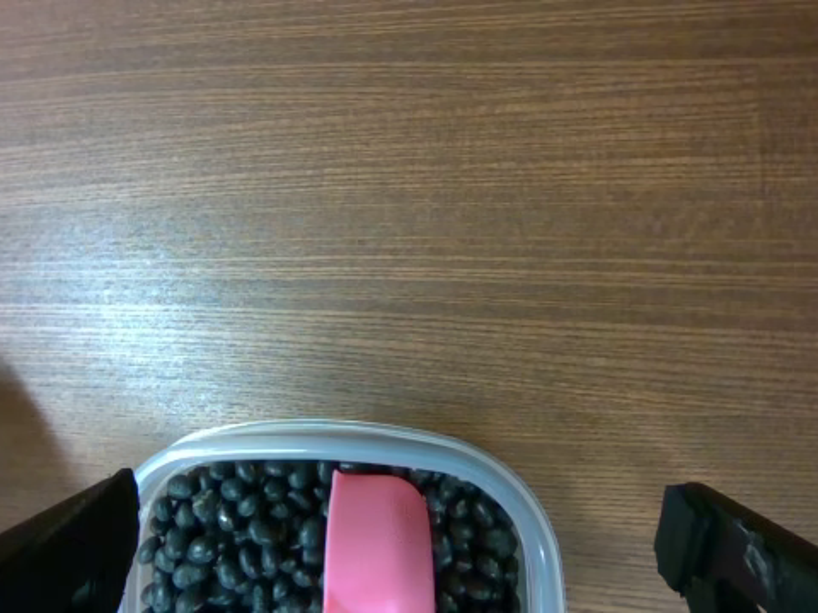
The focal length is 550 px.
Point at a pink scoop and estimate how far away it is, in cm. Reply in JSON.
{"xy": [380, 576], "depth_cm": 17.6}
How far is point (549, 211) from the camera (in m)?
0.25
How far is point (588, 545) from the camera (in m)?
0.23
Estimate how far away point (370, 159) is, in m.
0.27
